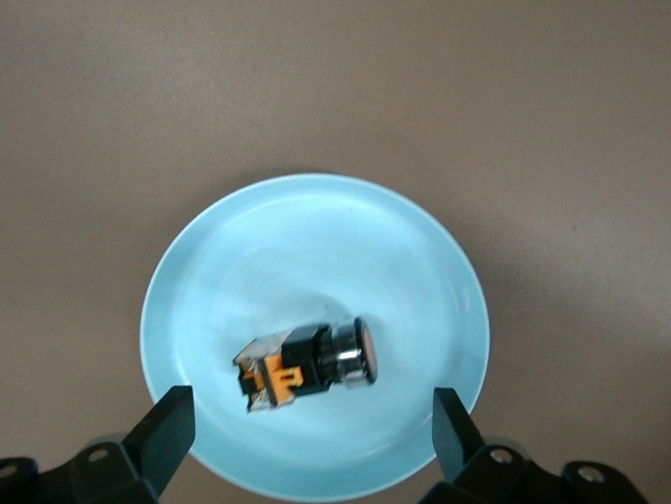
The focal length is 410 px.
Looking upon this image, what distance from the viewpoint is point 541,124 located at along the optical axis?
0.21 m

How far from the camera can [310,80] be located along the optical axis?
0.679ft

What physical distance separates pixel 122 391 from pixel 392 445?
163 millimetres

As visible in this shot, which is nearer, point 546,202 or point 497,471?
point 497,471

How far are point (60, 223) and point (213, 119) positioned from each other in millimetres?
101

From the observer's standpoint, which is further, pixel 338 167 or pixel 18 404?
pixel 18 404

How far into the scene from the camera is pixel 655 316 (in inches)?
9.33

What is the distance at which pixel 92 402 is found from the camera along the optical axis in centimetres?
23.9

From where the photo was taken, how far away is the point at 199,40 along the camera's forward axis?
0.663 ft

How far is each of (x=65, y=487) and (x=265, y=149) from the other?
6.43 inches

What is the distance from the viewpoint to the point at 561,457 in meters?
0.25

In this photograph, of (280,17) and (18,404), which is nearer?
(280,17)

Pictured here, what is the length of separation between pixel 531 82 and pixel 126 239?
0.759 feet

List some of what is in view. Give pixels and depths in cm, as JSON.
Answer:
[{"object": "plate", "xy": [314, 243], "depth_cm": 22.0}, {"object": "switch", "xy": [309, 361], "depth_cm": 19.6}]

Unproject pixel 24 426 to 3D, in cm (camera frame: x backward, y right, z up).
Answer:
(-24.1, -18.8, -10.2)

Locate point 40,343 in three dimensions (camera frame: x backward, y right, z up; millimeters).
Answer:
(-231, -172, -50)

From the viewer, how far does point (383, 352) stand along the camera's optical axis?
234 mm

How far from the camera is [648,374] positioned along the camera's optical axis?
0.24 metres
